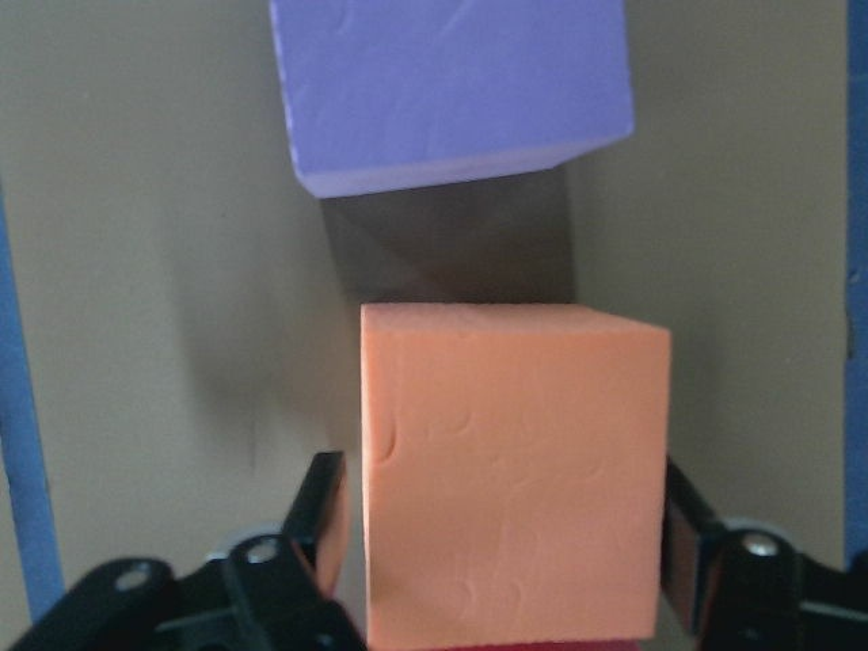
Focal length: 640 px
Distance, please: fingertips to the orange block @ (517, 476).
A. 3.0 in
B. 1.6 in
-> B
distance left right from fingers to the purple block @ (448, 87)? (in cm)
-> Left 1.0 cm.
